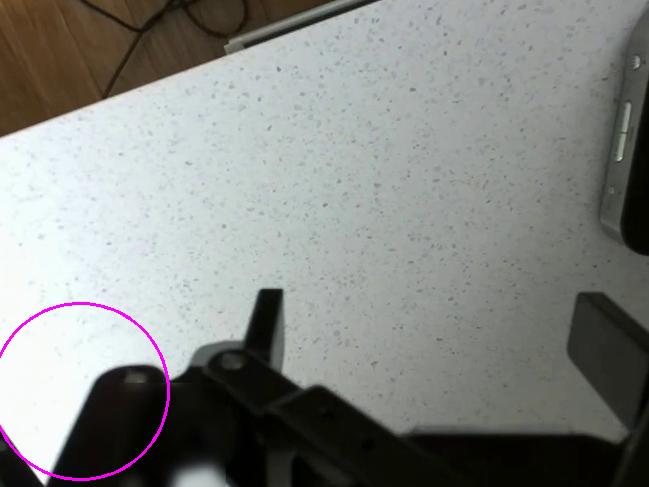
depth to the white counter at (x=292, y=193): 38.2 cm
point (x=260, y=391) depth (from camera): 10.3 cm
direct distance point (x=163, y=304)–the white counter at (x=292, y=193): 12.9 cm
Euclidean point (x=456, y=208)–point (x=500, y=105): 7.8 cm
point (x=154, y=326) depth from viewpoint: 40.7 cm
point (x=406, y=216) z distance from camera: 39.7 cm
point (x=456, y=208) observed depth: 39.9 cm
